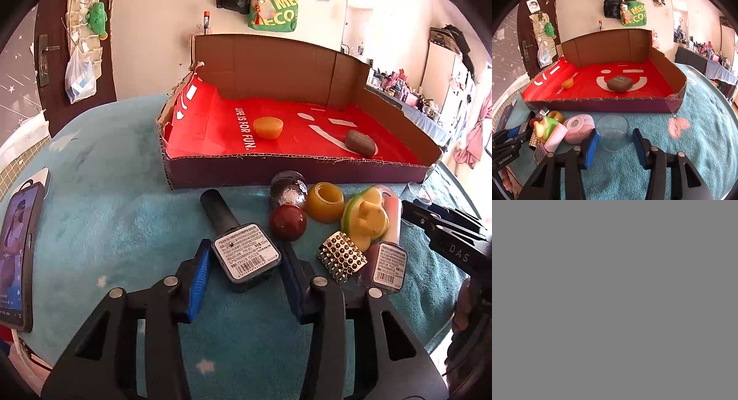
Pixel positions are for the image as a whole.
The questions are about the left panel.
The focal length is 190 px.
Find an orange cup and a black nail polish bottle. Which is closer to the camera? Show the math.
Orange cup: at (268, 127), depth ≈ 21.4 cm
Black nail polish bottle: at (242, 246), depth ≈ 10.5 cm
Depths: 10.5 < 21.4
Answer: black nail polish bottle
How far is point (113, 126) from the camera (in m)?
0.259
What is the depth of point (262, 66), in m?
0.297
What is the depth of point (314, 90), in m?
0.337
